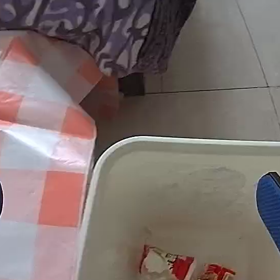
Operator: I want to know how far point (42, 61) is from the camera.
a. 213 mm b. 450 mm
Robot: b. 450 mm
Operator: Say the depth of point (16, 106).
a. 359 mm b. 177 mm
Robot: a. 359 mm
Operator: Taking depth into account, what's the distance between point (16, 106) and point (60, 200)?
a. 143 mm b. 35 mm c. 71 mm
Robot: a. 143 mm
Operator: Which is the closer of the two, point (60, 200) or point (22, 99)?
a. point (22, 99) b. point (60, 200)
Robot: b. point (60, 200)
